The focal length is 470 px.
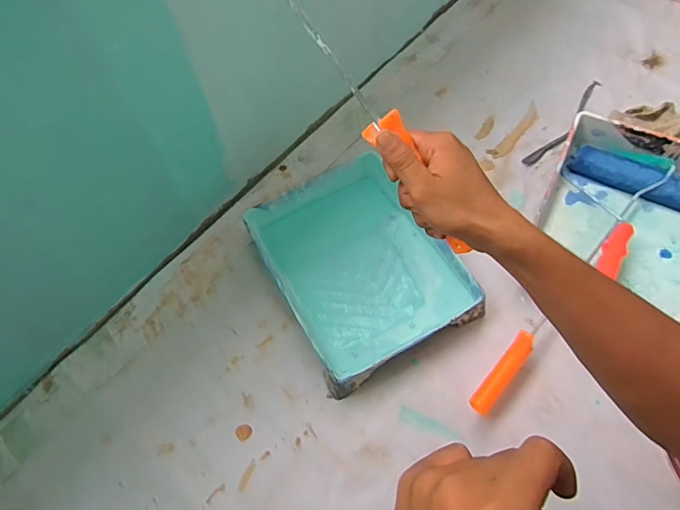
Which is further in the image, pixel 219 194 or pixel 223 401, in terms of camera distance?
pixel 219 194

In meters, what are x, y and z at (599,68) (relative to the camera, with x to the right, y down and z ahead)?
(0.543, -0.391, 0.976)

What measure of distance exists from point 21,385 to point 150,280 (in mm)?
246

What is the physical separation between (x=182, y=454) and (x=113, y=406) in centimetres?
13.9

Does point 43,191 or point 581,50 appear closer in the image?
point 43,191

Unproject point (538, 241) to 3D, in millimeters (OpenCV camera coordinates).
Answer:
(149, -10, 351)

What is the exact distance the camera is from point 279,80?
0.79 metres

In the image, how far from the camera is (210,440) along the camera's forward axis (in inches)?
27.30

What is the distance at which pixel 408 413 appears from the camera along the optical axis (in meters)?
0.69

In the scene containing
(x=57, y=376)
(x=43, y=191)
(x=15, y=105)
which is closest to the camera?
(x=15, y=105)

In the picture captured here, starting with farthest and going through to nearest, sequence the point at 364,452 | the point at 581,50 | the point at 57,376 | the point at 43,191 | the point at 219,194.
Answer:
the point at 581,50 → the point at 219,194 → the point at 57,376 → the point at 364,452 → the point at 43,191

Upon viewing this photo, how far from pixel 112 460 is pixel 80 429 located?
0.07 metres

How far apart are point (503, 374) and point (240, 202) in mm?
551

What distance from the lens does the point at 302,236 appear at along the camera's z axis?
0.81 meters

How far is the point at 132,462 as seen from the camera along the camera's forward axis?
2.245 ft

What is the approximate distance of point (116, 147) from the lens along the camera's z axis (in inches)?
24.54

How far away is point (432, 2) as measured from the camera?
1.03 m

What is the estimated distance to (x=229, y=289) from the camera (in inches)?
31.75

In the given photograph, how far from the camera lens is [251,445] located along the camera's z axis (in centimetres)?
68.7

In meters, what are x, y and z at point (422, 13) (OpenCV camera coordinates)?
(0.179, -0.525, 1.015)

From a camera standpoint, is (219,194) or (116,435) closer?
(116,435)

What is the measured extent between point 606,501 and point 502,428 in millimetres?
152

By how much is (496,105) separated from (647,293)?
452mm
